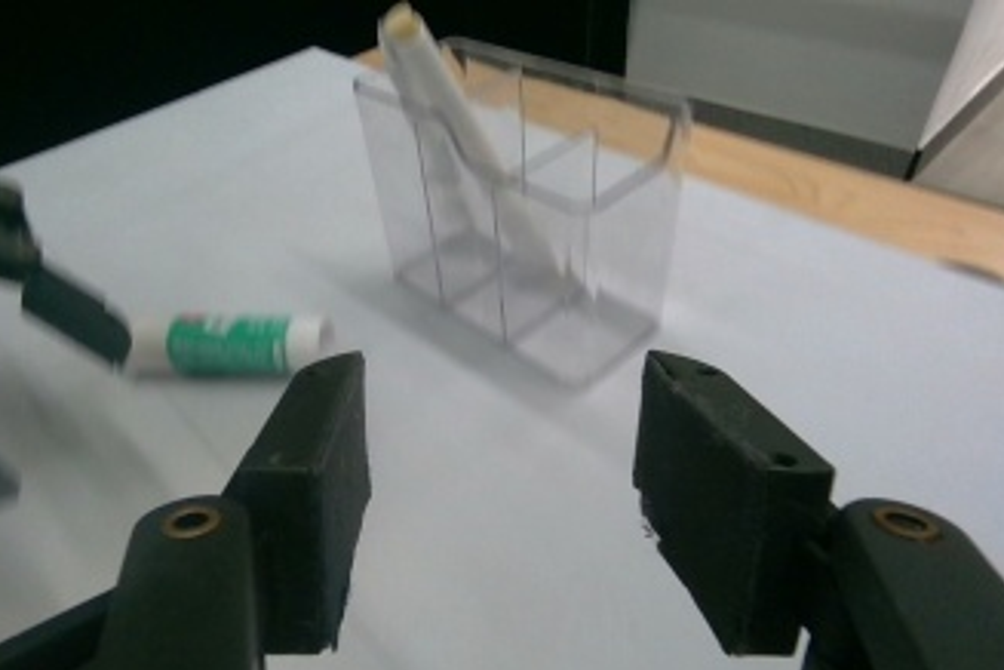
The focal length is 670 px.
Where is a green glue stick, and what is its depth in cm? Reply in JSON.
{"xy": [198, 345], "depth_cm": 29.1}
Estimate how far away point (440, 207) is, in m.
0.276
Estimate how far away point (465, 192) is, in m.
0.256
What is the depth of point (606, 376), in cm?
27.9
